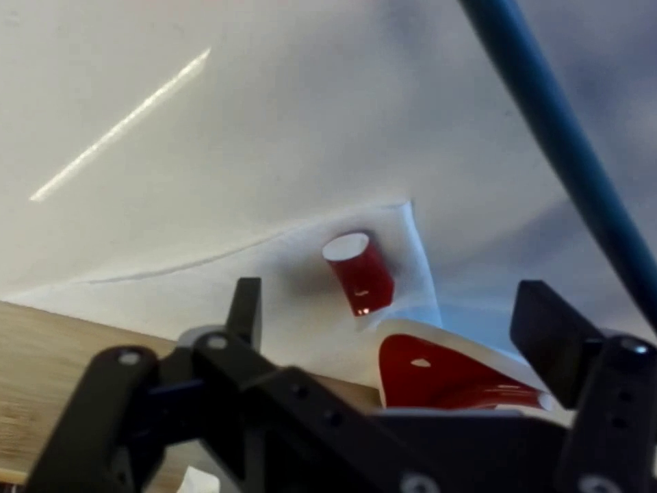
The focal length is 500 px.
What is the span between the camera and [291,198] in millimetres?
160

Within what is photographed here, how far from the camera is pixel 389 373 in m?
0.199

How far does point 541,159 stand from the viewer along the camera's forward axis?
0.510 feet

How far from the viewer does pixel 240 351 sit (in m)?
0.113

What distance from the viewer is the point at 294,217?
16.4 centimetres

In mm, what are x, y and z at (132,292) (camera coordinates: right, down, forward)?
(-73, 17, 181)

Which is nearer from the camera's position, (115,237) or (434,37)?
(434,37)

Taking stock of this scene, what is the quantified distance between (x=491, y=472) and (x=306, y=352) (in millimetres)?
128

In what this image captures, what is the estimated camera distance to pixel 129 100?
137mm

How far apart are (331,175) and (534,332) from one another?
0.246 feet

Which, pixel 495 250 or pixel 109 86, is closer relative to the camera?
pixel 109 86

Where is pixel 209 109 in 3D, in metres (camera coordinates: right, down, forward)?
(-0.034, -0.039, 0.140)

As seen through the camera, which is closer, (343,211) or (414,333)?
(343,211)

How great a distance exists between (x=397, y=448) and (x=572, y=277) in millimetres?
135

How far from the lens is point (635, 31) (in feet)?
0.439

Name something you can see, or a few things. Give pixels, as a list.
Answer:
- blue cable [589, 171]

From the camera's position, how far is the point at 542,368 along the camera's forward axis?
0.146m

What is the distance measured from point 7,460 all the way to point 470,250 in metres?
0.164
